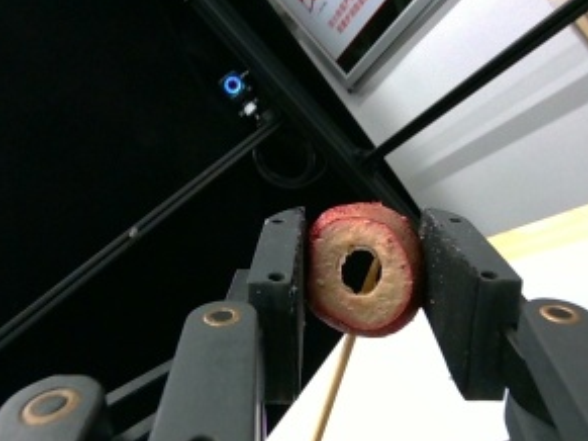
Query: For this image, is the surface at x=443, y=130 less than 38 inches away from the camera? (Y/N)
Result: N
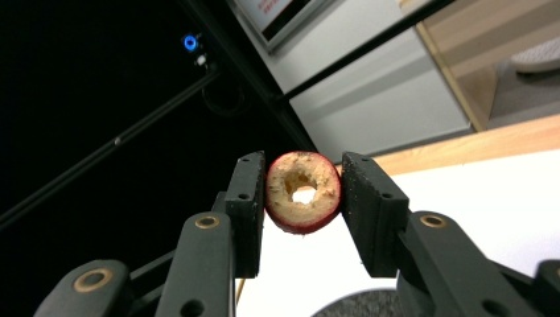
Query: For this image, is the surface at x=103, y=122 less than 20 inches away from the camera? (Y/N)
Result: N
